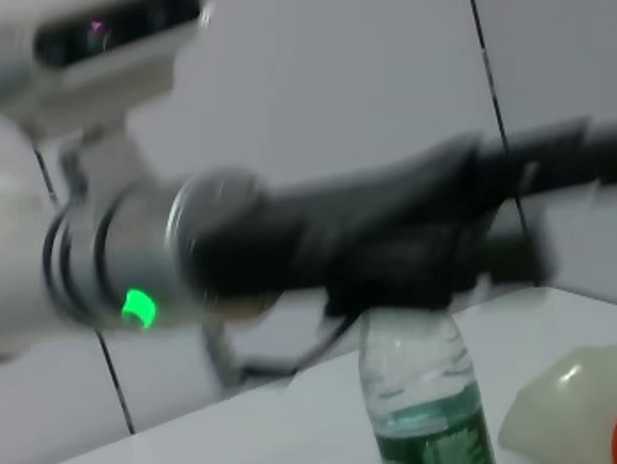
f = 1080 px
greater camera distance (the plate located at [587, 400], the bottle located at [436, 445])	plate
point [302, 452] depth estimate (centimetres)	78.1
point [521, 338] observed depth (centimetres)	88.7
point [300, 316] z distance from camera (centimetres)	96.4
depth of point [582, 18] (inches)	32.6
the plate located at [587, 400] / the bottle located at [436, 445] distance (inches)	5.5
